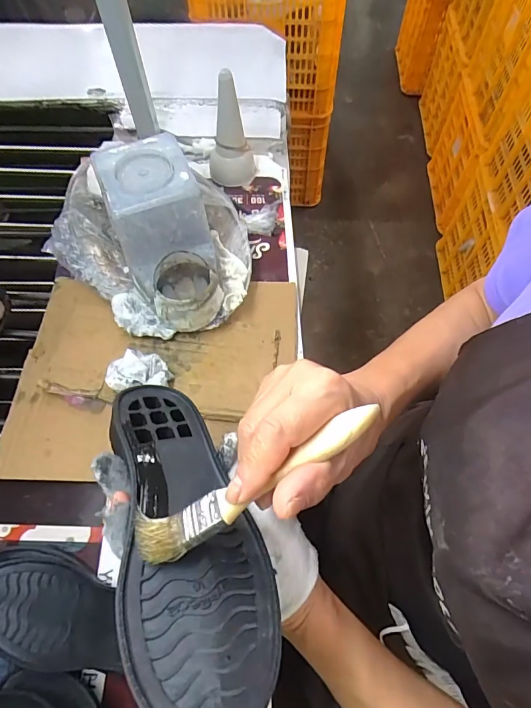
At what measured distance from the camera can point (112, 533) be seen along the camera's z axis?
225 millimetres

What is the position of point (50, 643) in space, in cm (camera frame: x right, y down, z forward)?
(-18.5, 25.0, 35.4)

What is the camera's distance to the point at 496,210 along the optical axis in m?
1.09

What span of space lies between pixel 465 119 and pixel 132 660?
5.497 ft

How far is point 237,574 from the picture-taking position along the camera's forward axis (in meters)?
0.22

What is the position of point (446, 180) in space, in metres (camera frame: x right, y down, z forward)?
(0.673, -0.643, 1.525)

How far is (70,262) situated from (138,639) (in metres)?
0.46

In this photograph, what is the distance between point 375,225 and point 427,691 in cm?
158.1

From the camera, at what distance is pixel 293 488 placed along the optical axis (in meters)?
0.19

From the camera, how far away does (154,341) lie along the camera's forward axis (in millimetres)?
489

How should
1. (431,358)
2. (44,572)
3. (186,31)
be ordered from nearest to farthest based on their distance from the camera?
(431,358), (44,572), (186,31)

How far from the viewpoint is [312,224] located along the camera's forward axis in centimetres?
161.9

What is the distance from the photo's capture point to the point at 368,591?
14.51 inches

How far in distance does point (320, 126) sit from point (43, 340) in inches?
47.50

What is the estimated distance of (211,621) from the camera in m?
0.20

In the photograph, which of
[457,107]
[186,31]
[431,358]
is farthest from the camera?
[457,107]

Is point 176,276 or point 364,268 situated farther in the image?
point 364,268

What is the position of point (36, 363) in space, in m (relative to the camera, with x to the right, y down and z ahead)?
(-0.272, 0.011, 0.486)

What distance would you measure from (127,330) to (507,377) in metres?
0.40

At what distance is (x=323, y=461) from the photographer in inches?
8.27

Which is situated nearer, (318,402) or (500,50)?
(318,402)

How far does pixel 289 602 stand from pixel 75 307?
433 mm

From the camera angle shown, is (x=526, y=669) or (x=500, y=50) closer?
(x=526, y=669)
